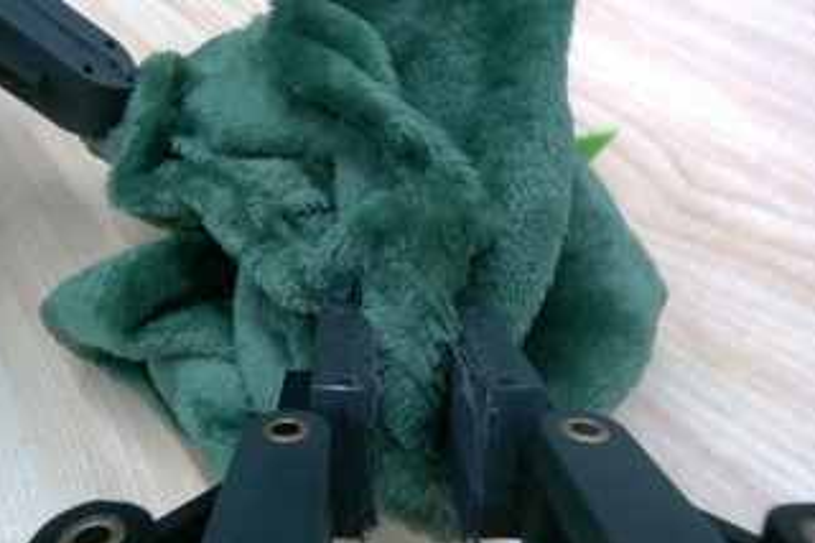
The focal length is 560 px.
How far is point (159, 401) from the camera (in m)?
0.161
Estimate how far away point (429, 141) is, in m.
0.094
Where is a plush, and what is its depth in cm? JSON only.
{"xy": [352, 164], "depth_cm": 10.2}
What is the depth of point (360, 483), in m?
0.074
